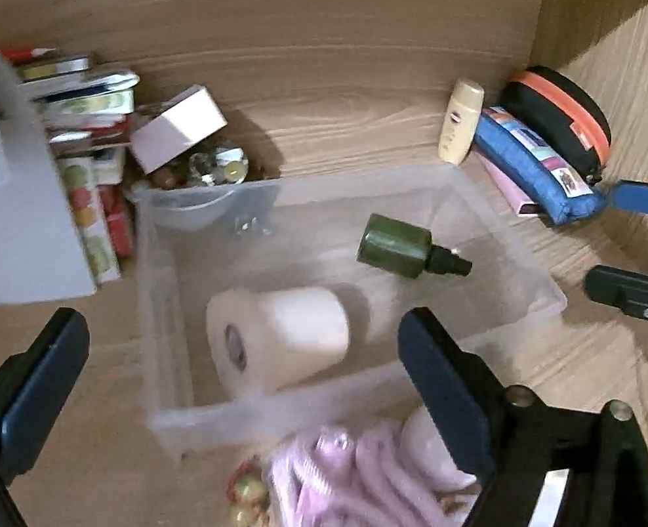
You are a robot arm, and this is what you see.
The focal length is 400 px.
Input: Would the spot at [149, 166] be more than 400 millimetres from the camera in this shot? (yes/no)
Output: No
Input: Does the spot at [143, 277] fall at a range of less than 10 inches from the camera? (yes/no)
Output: Yes
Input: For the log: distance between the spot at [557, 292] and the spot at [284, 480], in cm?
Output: 20.1 centimetres
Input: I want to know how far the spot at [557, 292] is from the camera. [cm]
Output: 23.9 centimetres
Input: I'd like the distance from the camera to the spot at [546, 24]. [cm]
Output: 38.1 centimetres
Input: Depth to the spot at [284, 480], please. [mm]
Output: 189 millimetres
